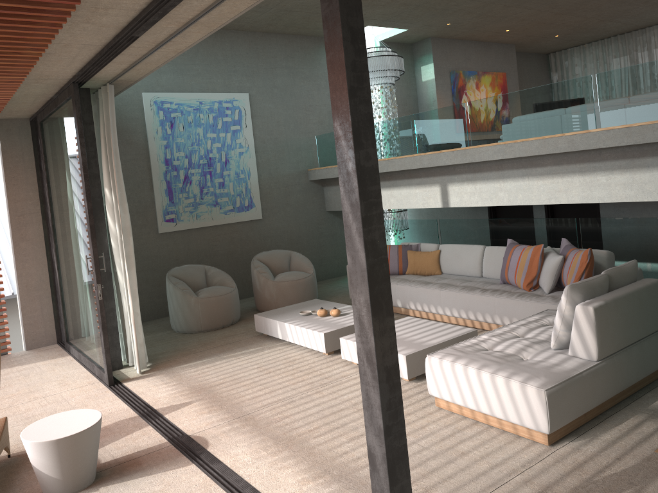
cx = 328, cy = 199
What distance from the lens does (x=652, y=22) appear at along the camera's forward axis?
38.9 ft

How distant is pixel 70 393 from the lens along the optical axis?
5.40 metres

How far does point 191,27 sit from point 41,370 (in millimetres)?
4398

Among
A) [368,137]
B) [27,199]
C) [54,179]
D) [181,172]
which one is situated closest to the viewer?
[368,137]

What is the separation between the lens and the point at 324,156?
385 inches

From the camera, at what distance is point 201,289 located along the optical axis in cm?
740

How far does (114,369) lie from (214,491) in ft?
9.82

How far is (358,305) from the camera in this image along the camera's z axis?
7.77 feet

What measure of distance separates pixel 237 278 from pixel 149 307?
144 cm

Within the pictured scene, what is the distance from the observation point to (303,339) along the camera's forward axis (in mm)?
5893

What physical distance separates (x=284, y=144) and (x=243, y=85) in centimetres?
119

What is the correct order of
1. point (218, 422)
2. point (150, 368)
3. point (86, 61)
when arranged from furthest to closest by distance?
1. point (150, 368)
2. point (86, 61)
3. point (218, 422)

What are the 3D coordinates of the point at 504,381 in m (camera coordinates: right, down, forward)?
(1.10, 1.15, 3.58)

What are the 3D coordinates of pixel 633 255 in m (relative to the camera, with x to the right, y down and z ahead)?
(3.37, 0.62, 6.29)

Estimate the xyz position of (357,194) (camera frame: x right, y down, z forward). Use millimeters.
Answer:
(116, -19, 2296)

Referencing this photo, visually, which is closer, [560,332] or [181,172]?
[560,332]

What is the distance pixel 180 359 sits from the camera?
20.0 feet

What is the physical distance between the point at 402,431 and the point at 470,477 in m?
1.10

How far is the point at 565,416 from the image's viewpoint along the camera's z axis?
3436mm

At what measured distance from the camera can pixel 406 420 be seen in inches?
157

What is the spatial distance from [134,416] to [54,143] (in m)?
3.32

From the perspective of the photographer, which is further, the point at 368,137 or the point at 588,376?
the point at 588,376
